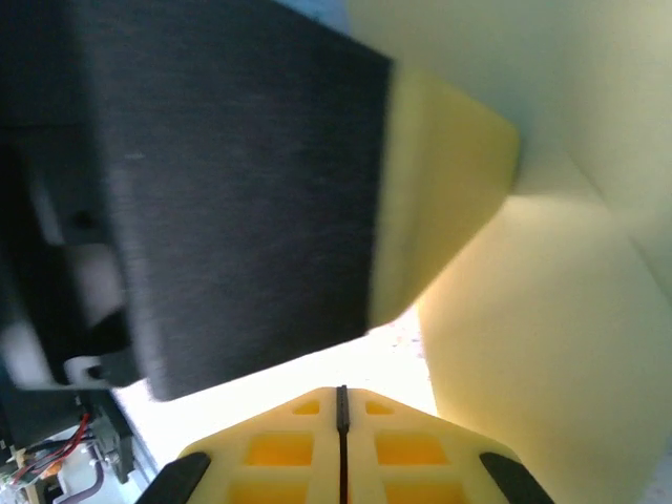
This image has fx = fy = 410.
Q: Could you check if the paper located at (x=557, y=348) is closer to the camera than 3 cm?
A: nope
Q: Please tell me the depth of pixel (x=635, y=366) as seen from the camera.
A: about 7.1 cm
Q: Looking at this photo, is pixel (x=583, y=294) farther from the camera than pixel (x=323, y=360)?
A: nope
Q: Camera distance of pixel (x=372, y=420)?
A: about 7.2 cm
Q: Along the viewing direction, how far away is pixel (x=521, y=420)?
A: about 8.8 cm
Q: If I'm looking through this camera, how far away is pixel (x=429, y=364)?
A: about 10.3 cm
